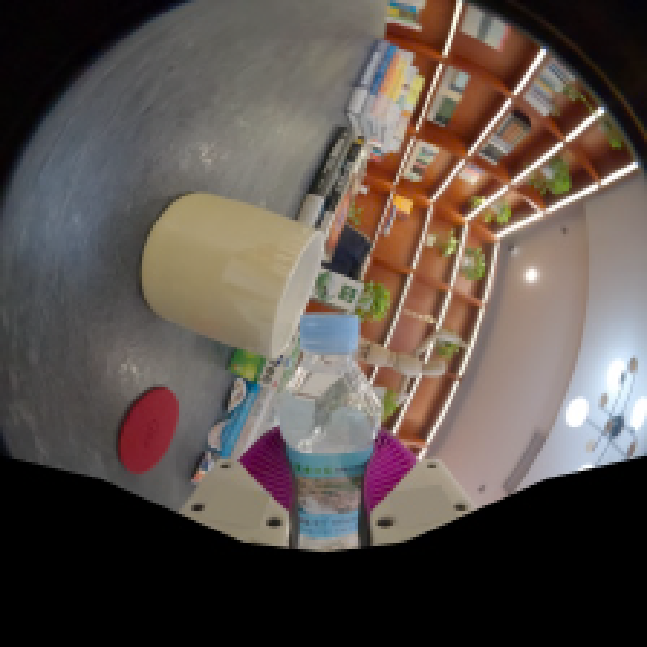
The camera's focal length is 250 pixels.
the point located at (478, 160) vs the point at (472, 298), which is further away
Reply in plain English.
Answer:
The point at (472, 298), by depth.
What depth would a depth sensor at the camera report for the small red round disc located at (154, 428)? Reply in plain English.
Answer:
Around 16 centimetres.
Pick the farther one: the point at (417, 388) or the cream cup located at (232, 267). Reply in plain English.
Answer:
The point at (417, 388), I'd say.
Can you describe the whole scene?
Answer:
A gripper is holding a plastic water bottle with a pale blue cap over a grey surface, where a cream cup and a red disc also sit. Books are gathered along the surface, and behind them are tall brown shelves with lit edges, holding books and green plants. The view is tilted, and there are lights on the pale ceiling.
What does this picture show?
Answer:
A gripper with purple pads holds a clear water bottle next to a cream cup on a grey surface, with shelves of books and plants behind.
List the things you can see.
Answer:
A water bottle, a cream cup, a red disc, books, shelves, green plants, ceiling lights and a gripper with purple pads.
